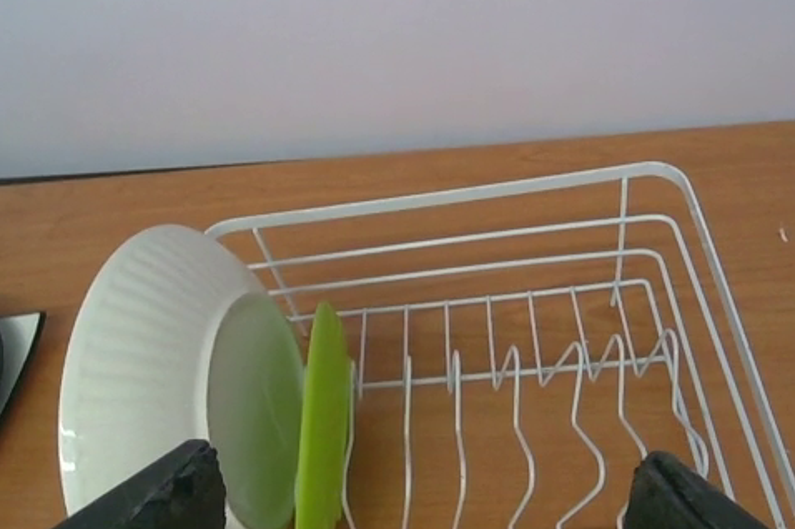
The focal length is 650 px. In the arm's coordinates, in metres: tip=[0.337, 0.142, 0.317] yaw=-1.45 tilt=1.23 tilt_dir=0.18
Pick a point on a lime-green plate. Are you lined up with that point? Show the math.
Lime-green plate: pixel (320, 438)
Where the gripper would land if it went straight down: below the picture
Error right in the picture ≈ -0.082 m
Error up in the picture ≈ 0.097 m
Picture right, in the arm's axes = (cos(yaw), sin(yaw)) = (cos(-1.45), sin(-1.45)) = (0.121, -0.993)
Picture up, in the arm's axes = (-sin(yaw), cos(yaw)) = (0.993, 0.121)
Move = error right * picture right + error up * picture up = -0.082 * (0.121, -0.993) + 0.097 * (0.993, 0.121) = (0.086, 0.093) m
Target = tip + move = (0.337, 0.142) + (0.086, 0.093) = (0.423, 0.235) m
Length of the move = sqrt(0.086^2 + 0.093^2) = 0.127 m
Lined up (within 0.02 m)? 0.127 >= 0.02, so no
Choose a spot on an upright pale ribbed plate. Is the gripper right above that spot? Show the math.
Upright pale ribbed plate: pixel (157, 371)
Where the gripper would land if it went straight down: below the picture
Error right in the picture ≈ -0.136 m
Error up in the picture ≈ 0.103 m
Picture right, in the arm's axes = (cos(yaw), sin(yaw)) = (cos(-1.45), sin(-1.45)) = (0.121, -0.993)
Picture up, in the arm's axes = (-sin(yaw), cos(yaw)) = (0.993, 0.121)
Move = error right * picture right + error up * picture up = -0.136 * (0.121, -0.993) + 0.103 * (0.993, 0.121) = (0.086, 0.148) m
Target = tip + move = (0.337, 0.142) + (0.086, 0.148) = (0.423, 0.290) m
Length of the move = sqrt(0.086^2 + 0.148^2) = 0.171 m
Lined up (within 0.02 m)? 0.171 >= 0.02, so no
